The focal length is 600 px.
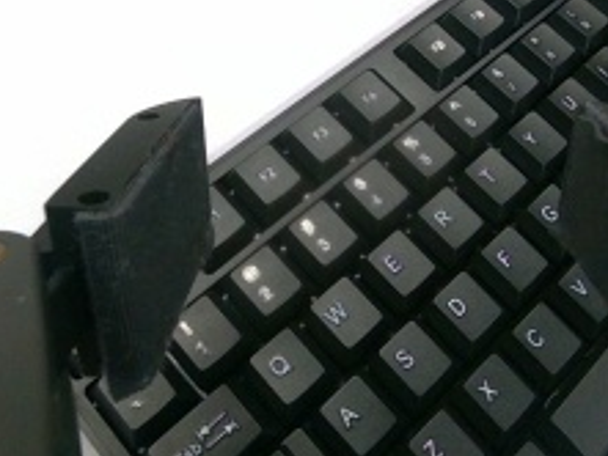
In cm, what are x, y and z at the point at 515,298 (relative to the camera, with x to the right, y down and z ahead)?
(5.4, 1.8, 14.9)

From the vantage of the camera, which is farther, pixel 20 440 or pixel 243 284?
pixel 243 284

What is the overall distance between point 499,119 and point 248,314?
0.09 metres

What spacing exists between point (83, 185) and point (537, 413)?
11.9 centimetres

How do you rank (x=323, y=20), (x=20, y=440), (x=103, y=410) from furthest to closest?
(x=323, y=20) > (x=103, y=410) > (x=20, y=440)

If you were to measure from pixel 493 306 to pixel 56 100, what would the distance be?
0.14 m

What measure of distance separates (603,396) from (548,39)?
106 millimetres

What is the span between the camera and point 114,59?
0.20 metres

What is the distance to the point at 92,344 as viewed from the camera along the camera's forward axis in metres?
0.09

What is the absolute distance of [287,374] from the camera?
0.14 m

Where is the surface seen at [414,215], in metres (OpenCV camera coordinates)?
(0.030, -0.003, 0.158)

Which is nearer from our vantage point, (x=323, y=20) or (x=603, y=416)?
(x=603, y=416)

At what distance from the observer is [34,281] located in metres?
0.07

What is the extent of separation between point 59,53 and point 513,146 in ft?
0.48

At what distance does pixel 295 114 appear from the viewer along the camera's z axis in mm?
168

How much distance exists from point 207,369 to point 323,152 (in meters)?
0.06

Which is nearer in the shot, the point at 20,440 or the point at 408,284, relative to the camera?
the point at 20,440

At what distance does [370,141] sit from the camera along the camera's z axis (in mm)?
166

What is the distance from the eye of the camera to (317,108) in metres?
0.17

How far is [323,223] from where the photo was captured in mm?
153

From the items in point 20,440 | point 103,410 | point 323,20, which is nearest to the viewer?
point 20,440

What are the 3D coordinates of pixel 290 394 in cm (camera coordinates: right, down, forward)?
(-0.3, 3.7, 13.7)

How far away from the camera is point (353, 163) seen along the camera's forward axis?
16.3 centimetres
